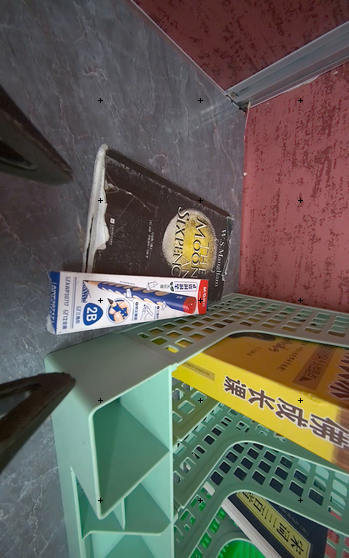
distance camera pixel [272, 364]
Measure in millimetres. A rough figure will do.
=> 169
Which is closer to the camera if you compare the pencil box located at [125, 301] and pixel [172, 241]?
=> pencil box located at [125, 301]
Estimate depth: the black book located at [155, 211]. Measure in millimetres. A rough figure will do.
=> 223
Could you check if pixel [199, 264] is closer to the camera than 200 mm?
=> no
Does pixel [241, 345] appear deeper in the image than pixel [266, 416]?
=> yes
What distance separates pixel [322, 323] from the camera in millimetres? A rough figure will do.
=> 258
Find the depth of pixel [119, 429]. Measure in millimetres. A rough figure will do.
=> 190
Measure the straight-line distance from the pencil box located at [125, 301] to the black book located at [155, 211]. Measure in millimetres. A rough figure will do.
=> 107
